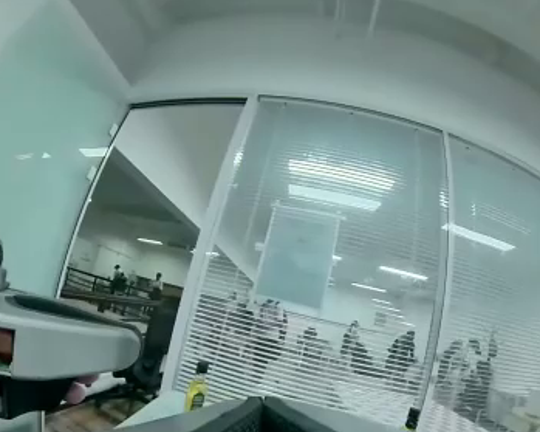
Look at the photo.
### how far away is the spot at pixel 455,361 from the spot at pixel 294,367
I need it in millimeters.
Roughly 706 mm.

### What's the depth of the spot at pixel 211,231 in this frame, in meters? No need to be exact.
The spot at pixel 211,231 sits about 1.05 m away.

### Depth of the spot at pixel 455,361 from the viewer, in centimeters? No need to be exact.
About 71 cm.

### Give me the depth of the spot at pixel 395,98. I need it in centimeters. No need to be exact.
The depth is 130 cm.

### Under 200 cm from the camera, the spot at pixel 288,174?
Yes

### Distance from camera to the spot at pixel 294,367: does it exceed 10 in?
Yes

